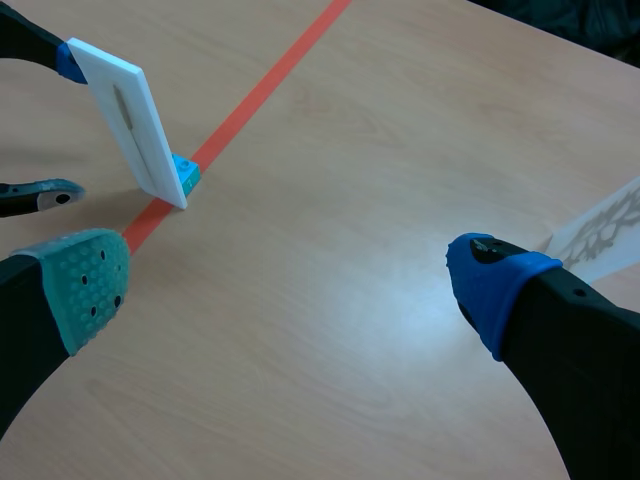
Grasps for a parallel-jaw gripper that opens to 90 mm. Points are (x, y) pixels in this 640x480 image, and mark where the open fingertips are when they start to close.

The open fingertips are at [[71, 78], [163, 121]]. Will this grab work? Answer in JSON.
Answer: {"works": true}

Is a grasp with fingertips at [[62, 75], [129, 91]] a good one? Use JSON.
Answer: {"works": false, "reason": "finger_hits_object"}

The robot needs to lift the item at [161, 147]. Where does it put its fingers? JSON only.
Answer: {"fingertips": [[69, 74], [171, 119]]}

